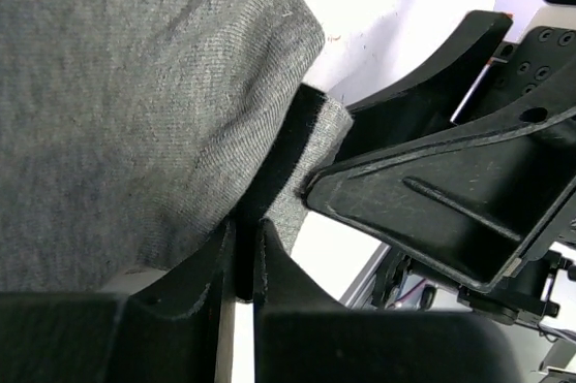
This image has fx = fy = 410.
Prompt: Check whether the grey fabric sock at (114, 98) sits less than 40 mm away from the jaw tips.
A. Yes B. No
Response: B

